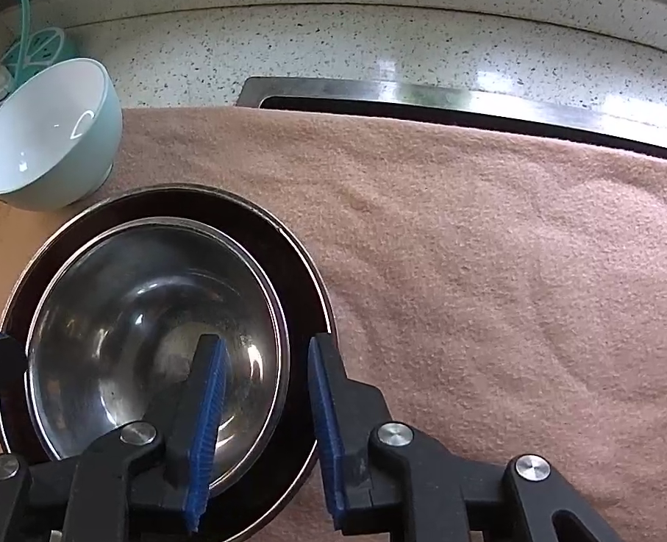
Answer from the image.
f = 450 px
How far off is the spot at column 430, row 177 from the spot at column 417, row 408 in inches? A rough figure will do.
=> 5 inches
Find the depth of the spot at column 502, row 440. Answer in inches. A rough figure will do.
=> 7 inches
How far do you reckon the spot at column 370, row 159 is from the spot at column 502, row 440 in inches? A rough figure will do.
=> 6 inches
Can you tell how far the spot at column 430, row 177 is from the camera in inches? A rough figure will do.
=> 9 inches
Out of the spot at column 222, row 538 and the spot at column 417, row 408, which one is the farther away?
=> The spot at column 417, row 408
